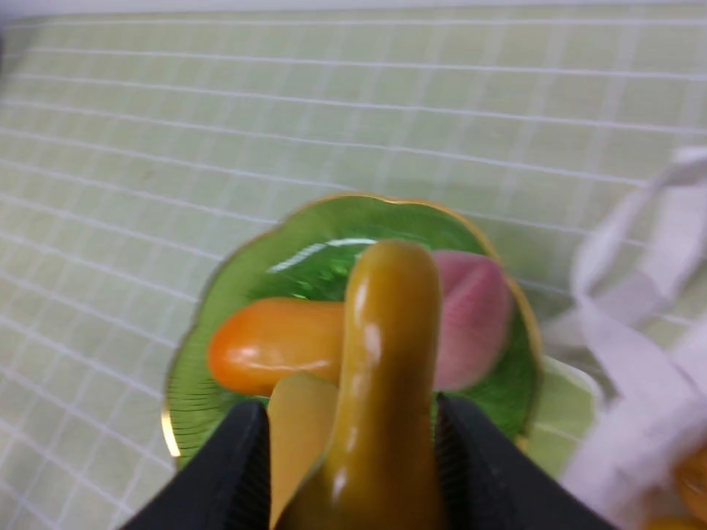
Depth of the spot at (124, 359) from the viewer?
54.3cm
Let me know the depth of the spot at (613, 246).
29.9cm
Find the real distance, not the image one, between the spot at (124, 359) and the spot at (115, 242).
12.9cm
